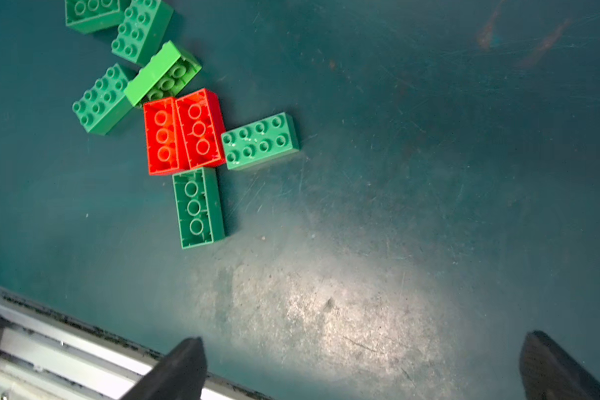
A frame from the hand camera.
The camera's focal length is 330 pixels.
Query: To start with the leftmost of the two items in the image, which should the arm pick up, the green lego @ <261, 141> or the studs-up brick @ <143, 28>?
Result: the studs-up brick
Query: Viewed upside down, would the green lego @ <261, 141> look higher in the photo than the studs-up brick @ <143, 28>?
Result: yes
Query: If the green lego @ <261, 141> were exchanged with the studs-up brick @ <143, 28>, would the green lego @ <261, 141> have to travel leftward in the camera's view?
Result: yes
